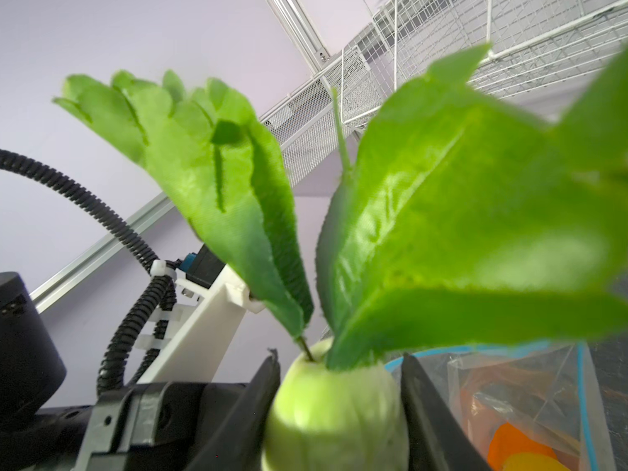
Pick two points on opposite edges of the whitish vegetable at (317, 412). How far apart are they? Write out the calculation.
True span ≈ 3.4 cm
Edge pixels: (269, 412), (403, 412)
Span in the image = 403 − 269 = 134 px
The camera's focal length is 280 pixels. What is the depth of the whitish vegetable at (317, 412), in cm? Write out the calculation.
Distance from the camera = focal length × true span / span in the image = 280 × 3.4 / 134 = 7.1 cm
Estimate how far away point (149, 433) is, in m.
0.105
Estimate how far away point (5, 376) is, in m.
0.126
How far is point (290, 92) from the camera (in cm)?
59.5
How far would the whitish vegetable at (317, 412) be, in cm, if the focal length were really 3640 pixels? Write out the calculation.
Distance from the camera = focal length × true span / span in the image = 3640 × 3.4 / 134 = 92.4 cm
